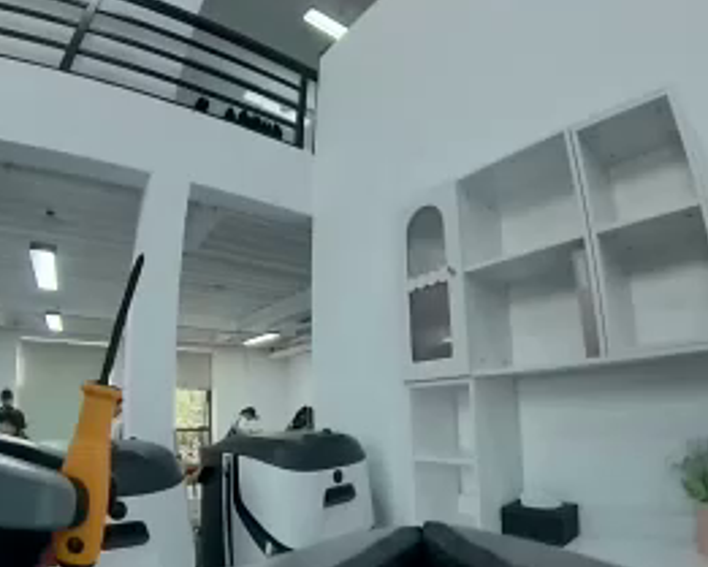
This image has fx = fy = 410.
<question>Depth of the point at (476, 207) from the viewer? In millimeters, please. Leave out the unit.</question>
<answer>1329</answer>
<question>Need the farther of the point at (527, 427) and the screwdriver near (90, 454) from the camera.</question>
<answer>point at (527, 427)</answer>
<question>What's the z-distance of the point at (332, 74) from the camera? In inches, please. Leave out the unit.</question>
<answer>106.7</answer>
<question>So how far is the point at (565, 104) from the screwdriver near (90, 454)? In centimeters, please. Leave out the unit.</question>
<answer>151.0</answer>
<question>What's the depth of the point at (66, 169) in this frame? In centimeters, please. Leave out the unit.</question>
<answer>197.5</answer>
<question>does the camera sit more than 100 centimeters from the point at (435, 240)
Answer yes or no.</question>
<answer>Yes.</answer>
